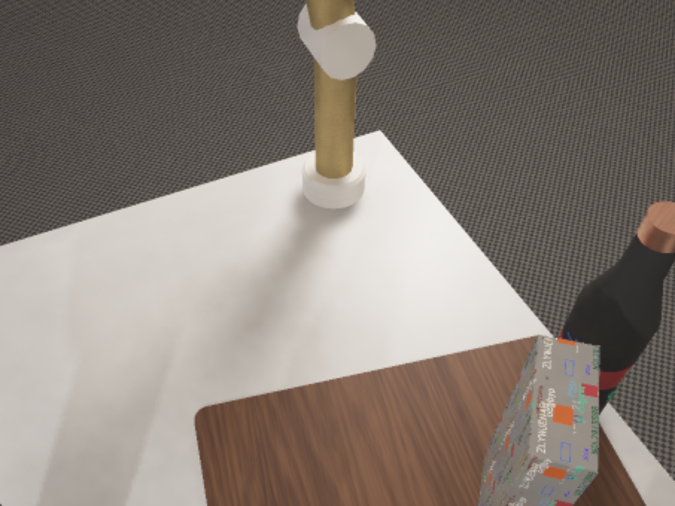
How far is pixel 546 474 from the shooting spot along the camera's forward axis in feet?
1.255

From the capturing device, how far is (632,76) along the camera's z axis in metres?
2.465

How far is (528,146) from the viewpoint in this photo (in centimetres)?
219.3

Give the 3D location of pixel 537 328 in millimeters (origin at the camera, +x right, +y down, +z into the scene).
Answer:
(199, 76, 662)

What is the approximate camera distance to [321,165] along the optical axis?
751 millimetres

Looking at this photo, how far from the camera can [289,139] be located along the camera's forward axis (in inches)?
86.87

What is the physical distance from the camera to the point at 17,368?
61.8cm

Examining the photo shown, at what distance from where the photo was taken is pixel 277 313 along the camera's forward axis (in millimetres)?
670

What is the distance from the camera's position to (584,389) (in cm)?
40.5
